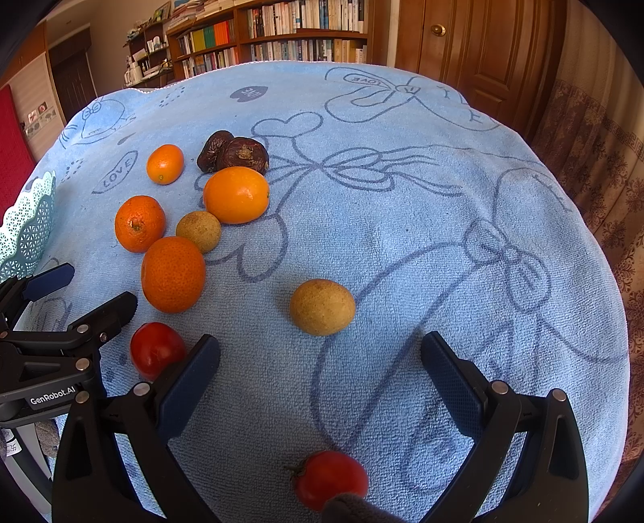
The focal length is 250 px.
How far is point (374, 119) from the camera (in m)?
0.24
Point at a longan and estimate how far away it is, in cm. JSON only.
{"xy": [322, 307], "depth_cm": 10.0}
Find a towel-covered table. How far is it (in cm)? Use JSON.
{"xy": [442, 201], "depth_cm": 16.4}
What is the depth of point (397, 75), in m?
0.35
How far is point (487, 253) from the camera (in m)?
0.13
